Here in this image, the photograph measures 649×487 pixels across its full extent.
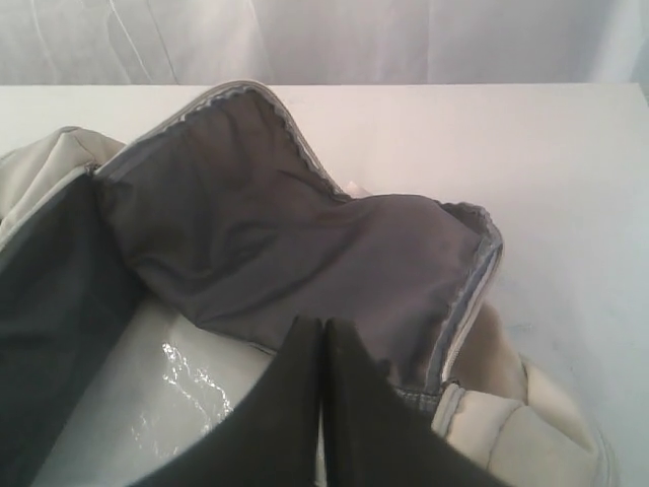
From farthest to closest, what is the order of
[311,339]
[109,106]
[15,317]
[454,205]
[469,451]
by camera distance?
1. [109,106]
2. [454,205]
3. [15,317]
4. [469,451]
5. [311,339]

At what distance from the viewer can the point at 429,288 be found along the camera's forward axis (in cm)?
34.5

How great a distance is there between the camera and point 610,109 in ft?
2.071

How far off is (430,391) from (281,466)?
0.249 m

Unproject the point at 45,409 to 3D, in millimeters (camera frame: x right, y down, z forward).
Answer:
(-181, 122, 330)

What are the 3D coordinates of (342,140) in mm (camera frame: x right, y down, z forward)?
(25, -106, 642)

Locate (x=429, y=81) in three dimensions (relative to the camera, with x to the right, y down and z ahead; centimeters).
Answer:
(16.7, -22.1, 78.6)

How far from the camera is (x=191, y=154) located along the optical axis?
1.358ft

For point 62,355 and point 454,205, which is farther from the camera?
point 454,205

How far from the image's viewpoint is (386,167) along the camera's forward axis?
604 mm

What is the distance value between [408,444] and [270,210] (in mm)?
421

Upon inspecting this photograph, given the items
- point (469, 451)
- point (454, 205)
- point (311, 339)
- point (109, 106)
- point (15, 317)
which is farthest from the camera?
point (109, 106)

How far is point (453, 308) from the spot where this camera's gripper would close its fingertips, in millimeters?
219

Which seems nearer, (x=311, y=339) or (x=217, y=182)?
(x=311, y=339)

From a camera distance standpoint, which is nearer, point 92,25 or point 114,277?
point 114,277

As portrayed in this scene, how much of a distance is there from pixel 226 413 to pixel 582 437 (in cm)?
23.2

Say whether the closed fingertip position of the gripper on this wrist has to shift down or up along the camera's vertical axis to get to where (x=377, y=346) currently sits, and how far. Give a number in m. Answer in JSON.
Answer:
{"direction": "down", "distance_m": 0.047}

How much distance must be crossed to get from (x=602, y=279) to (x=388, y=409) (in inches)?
19.13

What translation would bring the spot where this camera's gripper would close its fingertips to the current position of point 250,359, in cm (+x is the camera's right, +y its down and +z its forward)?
(-5.5, 7.3, 26.4)

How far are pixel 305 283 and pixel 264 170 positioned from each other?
0.154m

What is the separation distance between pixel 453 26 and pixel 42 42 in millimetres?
643

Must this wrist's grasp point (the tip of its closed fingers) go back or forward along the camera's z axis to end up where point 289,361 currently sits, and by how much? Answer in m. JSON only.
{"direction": "back", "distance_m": 0.028}

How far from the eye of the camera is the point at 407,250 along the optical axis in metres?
0.388

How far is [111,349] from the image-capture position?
0.393 meters

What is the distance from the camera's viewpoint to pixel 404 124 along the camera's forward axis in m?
0.650

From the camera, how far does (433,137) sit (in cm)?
62.9

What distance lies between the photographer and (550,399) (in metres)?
0.279
